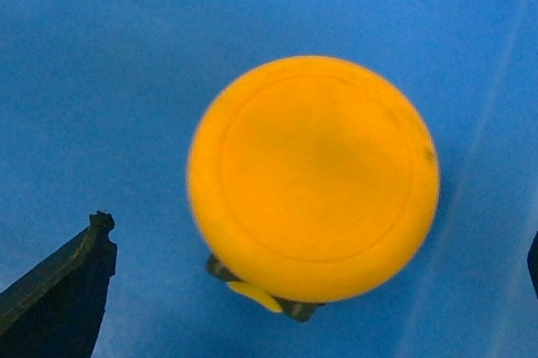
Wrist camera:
how should u move the fingers to reach the yellow button at pixel (x=313, y=172) (side, height, depth)
Answer in centimeters. Tell me briefly.
Answer:
It's 0.3 centimetres left, 2.5 centimetres up and 1.1 centimetres back.
aligned with the shallow blue tray within 4 centimetres? Return a boolean.
Answer:
False
